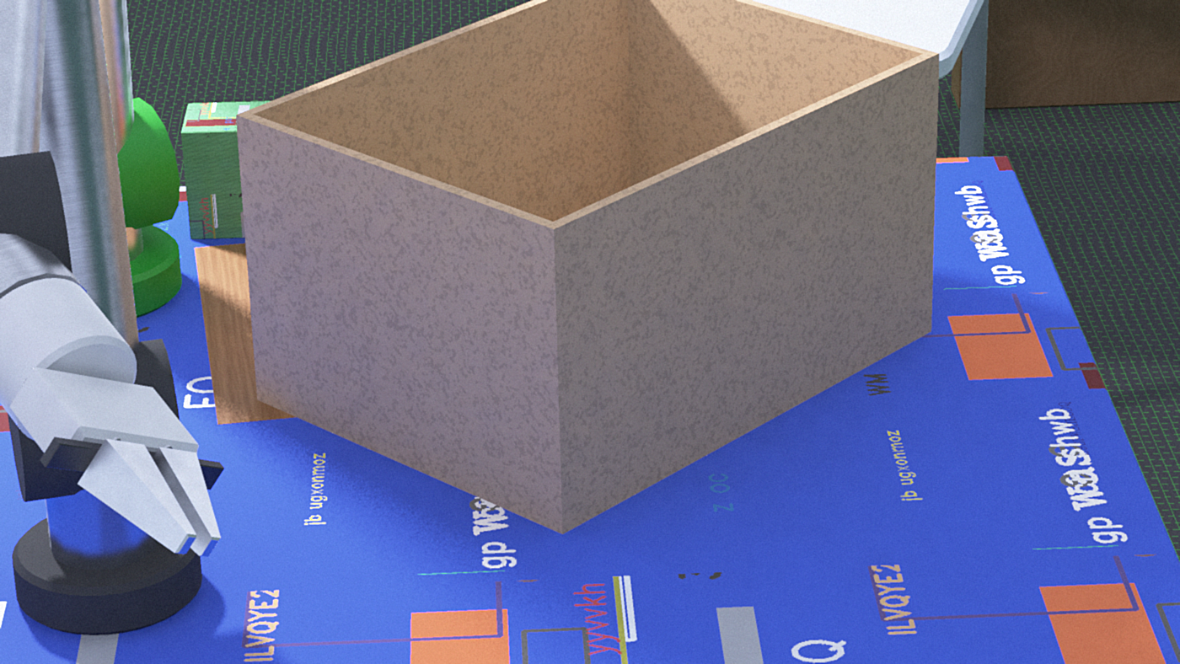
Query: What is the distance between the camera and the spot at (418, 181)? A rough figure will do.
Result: Approximately 2.1 meters.
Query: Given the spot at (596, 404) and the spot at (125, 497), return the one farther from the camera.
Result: The spot at (596, 404).
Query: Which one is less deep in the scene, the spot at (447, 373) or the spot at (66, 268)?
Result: The spot at (66, 268).
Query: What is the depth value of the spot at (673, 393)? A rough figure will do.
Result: Approximately 2.1 meters.
